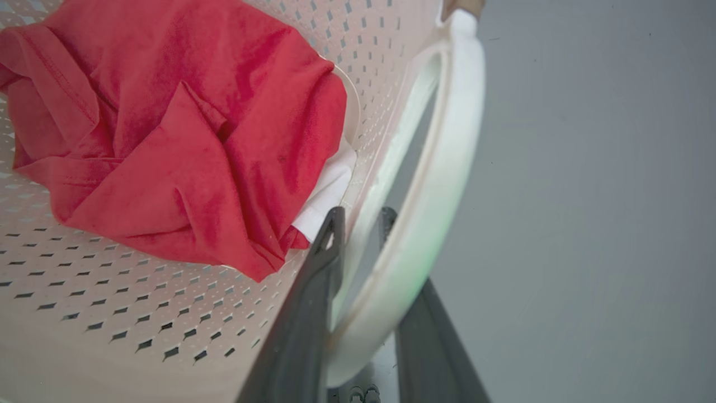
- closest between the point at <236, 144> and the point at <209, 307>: the point at <209, 307>
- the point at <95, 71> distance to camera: 207 millimeters
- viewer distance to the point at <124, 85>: 203 millimeters
